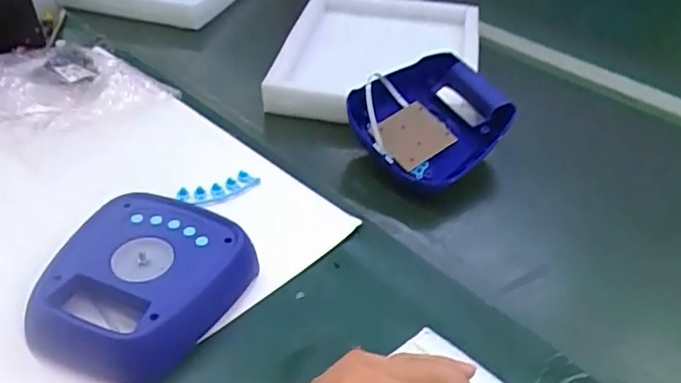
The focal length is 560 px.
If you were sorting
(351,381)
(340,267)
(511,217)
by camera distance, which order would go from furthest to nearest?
(511,217), (340,267), (351,381)

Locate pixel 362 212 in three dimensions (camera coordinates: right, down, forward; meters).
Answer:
(0.024, 0.023, 0.624)

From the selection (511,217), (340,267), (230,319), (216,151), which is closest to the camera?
(230,319)

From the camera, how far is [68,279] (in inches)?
18.60

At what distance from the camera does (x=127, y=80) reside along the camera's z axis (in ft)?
2.376

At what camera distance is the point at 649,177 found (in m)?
0.714

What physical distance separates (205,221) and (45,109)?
0.290 metres

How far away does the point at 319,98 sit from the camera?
78.4cm

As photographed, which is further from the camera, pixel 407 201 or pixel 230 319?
pixel 407 201

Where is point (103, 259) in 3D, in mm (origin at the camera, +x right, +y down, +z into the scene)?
(-206, 59, 489)

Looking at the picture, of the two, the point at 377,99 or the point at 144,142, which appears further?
the point at 144,142

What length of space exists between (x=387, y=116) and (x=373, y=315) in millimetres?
284

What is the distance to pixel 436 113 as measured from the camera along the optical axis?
709 mm

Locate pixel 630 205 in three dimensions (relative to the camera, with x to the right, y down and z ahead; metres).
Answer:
(0.349, 0.017, 0.673)

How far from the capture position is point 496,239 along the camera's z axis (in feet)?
2.020

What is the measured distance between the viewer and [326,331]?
0.501 m

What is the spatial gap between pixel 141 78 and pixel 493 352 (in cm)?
54.3

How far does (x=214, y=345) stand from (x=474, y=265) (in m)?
0.270

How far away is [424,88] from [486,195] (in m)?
0.165

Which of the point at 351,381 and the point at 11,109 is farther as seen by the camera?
the point at 11,109

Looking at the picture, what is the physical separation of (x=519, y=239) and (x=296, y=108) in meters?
0.346

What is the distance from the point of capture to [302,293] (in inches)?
20.73

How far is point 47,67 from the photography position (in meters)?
0.747
